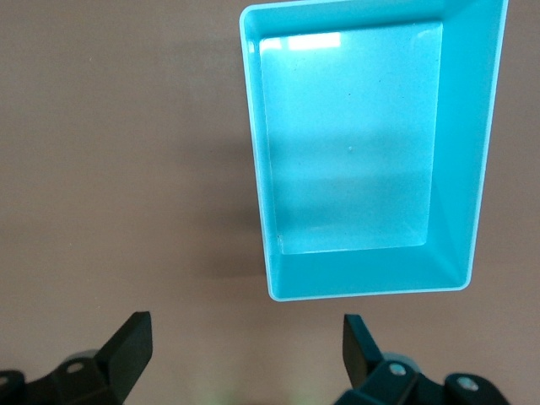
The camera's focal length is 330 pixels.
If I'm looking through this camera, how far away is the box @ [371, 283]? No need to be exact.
I'd estimate 402 millimeters.

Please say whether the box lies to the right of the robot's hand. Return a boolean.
True

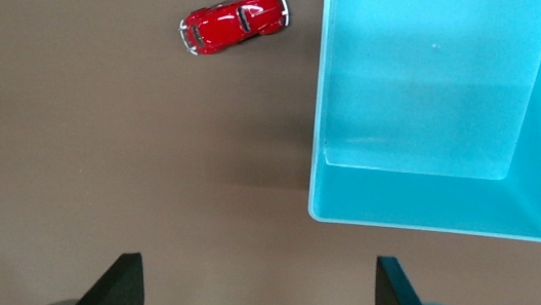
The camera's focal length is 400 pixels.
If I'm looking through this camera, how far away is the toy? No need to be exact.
I'd estimate 398 millimeters.

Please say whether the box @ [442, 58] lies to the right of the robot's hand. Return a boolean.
True

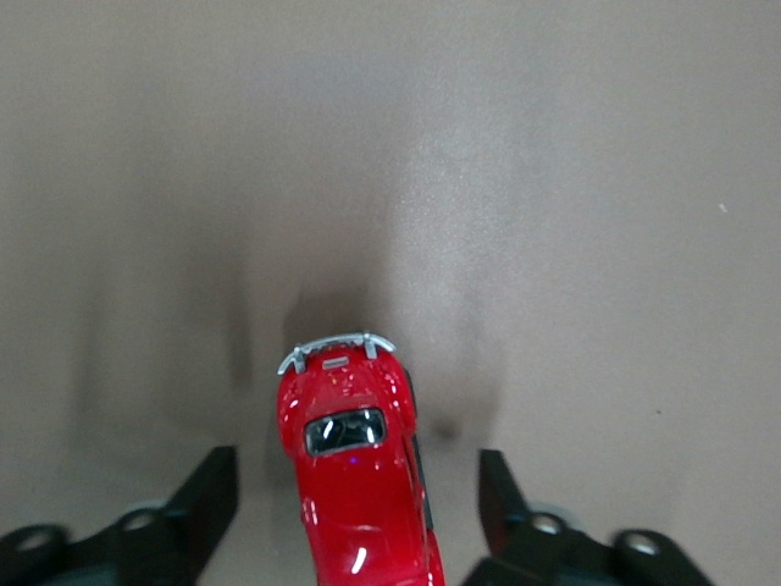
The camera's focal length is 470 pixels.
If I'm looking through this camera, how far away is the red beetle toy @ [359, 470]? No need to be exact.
I'd estimate 137 millimeters.

